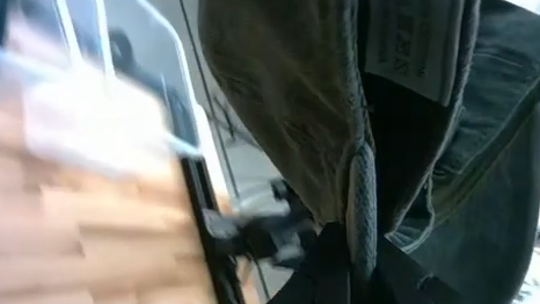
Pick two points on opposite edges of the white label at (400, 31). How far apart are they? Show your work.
True size: about 2.1 cm
Edge pixels: (368, 31), (445, 33)
Size in the image = sqrt((445 - 368)^2 + (33 - 31)^2) = 77 px
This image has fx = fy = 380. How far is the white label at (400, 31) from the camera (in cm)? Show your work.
Depth = focal length * true size / size in the image = 380 * 2.1 / 77 = 10.4 cm
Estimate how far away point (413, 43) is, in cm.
10.3
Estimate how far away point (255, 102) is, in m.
0.128
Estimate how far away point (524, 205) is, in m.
0.174
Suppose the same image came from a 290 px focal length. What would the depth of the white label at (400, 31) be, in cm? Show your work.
Depth = focal length * true size / size in the image = 290 * 2.1 / 77 = 7.9 cm
